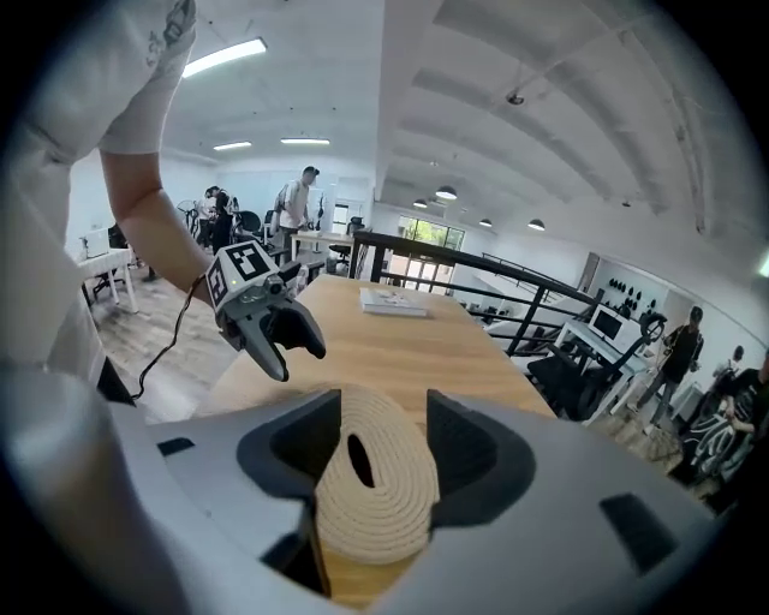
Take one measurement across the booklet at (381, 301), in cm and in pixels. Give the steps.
Physical span ≈ 25.2 cm
Endpoints: (359, 300), (420, 304)
Apparent span = √((420 − 359)² + (304 − 300)²) = 61 px
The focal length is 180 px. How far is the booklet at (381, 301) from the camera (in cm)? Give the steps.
Depth = focal length × physical span / apparent span = 180 × 25.2 / 61 = 74.4 cm
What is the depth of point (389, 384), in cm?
38.0
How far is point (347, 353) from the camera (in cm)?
44.8
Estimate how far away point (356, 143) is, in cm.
394.9
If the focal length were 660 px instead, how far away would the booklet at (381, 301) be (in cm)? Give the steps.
Depth = focal length × physical span / apparent span = 660 × 25.2 / 61 = 272.7 cm
